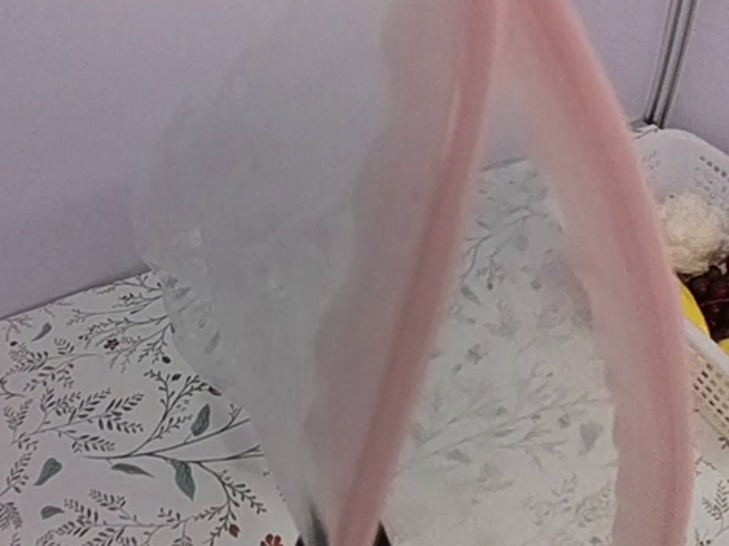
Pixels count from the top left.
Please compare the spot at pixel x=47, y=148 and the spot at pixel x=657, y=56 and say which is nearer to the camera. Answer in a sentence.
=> It looks like the spot at pixel x=47, y=148 is nearer.
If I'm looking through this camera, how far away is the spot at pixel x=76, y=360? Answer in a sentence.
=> I'd say 461 millimetres.
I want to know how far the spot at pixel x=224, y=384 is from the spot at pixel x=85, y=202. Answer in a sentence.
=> It comes to 227 millimetres.
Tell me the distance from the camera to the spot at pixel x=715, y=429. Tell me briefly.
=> Close to 383 millimetres.
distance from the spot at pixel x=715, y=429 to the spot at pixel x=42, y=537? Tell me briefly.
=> Looks like 578 millimetres.
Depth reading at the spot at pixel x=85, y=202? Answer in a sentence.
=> The depth is 465 millimetres.
